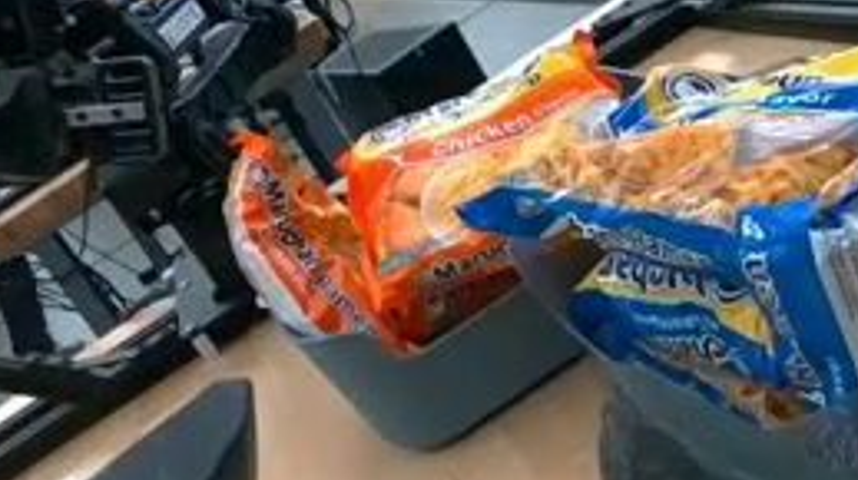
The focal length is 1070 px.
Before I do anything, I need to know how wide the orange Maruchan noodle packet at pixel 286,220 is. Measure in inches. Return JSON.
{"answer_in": 2.1}

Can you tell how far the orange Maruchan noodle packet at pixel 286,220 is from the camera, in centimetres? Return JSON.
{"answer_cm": 49.2}

